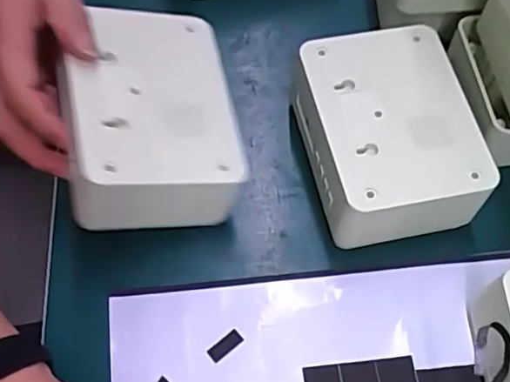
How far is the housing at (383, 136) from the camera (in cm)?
41.5
